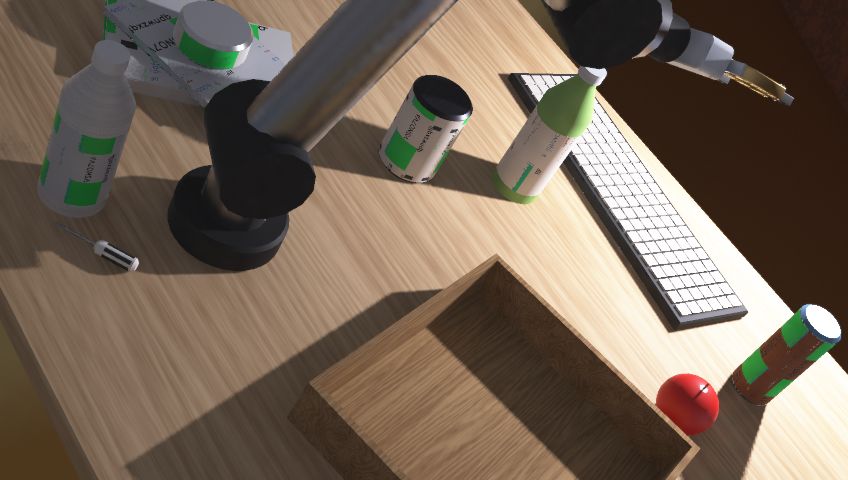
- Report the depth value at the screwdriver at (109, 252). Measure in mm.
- Somewhere near 974 millimetres.
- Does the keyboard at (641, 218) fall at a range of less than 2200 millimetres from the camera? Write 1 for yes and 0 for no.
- 1
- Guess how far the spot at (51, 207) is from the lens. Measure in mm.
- It's about 994 millimetres away.
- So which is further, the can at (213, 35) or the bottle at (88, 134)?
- It would be the can.
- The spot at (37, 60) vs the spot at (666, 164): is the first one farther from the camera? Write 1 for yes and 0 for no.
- 0
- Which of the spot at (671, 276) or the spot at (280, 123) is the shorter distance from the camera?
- The nearer one is the spot at (280, 123).
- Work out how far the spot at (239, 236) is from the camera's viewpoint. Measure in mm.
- 1025 millimetres, roughly.
